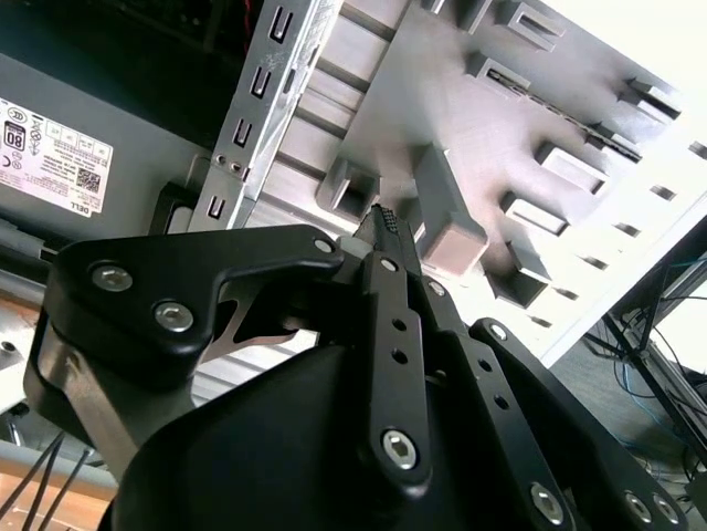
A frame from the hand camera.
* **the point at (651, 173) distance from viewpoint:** 14.0 inches
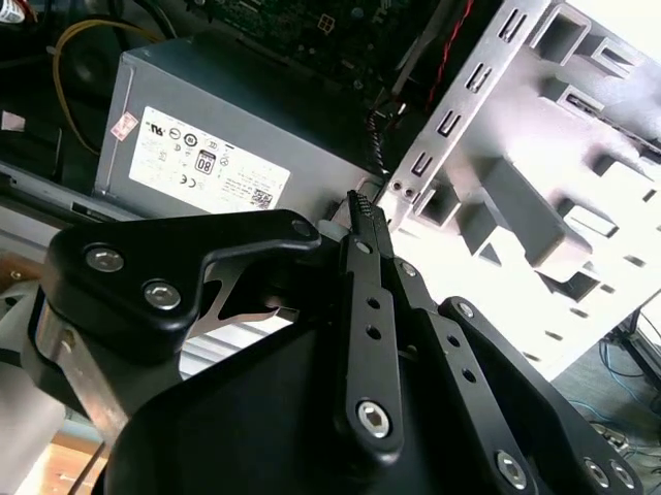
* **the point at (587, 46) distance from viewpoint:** 11.8 inches
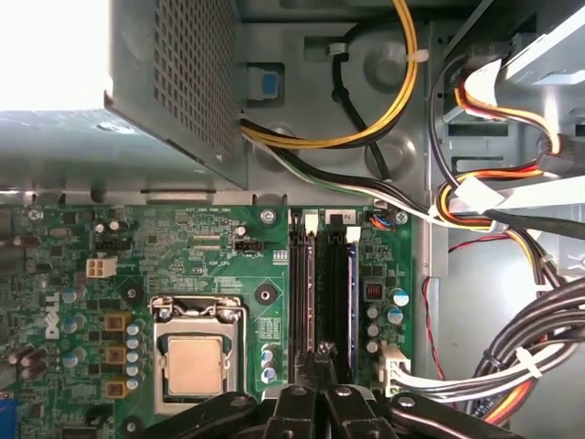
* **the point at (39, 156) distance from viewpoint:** 4.2 inches
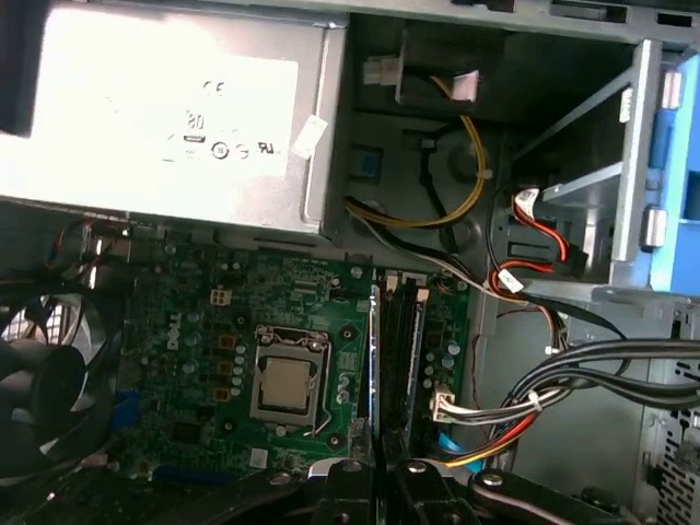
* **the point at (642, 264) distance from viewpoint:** 6.0 inches
